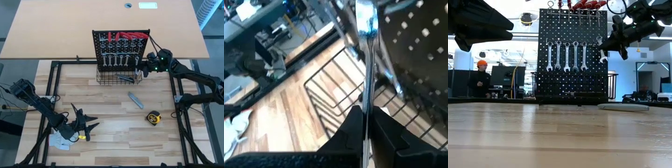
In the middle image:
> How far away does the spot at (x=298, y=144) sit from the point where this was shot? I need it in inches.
~17.4 inches
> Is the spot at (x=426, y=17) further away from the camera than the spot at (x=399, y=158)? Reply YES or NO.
YES
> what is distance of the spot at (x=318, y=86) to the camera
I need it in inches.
~22.0 inches
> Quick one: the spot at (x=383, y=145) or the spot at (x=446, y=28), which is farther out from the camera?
the spot at (x=446, y=28)
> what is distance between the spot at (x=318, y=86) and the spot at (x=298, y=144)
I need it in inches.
~7.2 inches
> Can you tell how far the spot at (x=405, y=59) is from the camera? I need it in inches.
~8.1 inches
